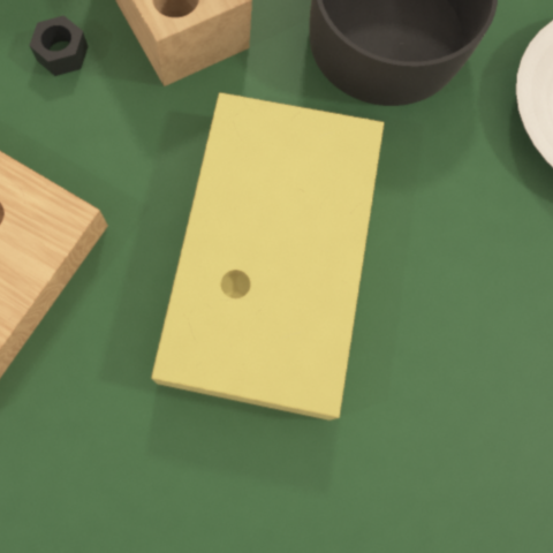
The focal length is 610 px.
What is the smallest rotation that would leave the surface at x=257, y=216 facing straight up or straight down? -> Roughly 0 degrees
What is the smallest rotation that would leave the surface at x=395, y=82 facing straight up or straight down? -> Roughly 88 degrees
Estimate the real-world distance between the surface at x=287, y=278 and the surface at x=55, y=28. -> Roughly 23.6 cm
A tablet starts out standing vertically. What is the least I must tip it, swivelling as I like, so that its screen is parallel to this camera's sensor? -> Roughly 74 degrees
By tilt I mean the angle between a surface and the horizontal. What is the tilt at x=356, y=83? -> Roughly 85 degrees
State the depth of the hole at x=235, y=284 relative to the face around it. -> Roughly 0.9 cm
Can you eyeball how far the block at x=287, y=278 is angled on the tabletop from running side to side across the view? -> Roughly 80 degrees
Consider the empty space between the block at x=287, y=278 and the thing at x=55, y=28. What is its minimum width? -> Roughly 10.3 cm
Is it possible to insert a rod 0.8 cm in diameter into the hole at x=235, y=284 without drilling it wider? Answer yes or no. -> Yes
